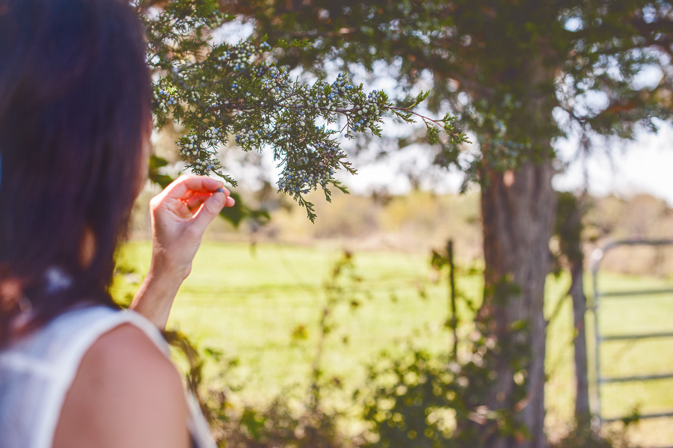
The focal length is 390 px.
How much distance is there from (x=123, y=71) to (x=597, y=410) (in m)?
4.54

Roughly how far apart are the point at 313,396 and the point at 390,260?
9.39m

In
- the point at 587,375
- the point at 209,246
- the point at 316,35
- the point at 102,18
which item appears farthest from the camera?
the point at 209,246

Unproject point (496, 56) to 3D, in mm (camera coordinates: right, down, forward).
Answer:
(880, -924, 2170)

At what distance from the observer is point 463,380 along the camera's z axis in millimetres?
2479

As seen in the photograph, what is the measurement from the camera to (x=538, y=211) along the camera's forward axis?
2.79m

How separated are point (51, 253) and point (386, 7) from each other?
5.83 feet

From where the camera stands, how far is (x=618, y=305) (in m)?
10.5

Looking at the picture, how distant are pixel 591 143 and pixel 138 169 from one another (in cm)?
272

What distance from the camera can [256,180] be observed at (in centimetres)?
319

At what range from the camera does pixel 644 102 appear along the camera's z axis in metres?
2.46

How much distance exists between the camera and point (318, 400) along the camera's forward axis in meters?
2.78

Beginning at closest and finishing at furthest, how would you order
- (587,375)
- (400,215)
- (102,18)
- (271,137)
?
(102,18)
(271,137)
(587,375)
(400,215)

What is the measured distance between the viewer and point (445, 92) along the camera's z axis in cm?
225

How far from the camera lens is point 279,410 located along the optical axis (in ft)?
9.24

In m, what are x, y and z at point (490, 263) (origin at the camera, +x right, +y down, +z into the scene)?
(1.11, 0.29, 2.85)

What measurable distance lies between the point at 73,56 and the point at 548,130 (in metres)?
2.06

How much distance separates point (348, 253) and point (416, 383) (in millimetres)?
1017

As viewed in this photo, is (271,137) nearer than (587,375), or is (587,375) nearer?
(271,137)

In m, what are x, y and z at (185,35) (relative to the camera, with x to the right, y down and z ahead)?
(-0.41, -0.51, 1.06)

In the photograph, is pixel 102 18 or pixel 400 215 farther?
pixel 400 215

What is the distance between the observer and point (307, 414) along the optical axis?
8.96 feet

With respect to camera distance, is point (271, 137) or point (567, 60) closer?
point (271, 137)
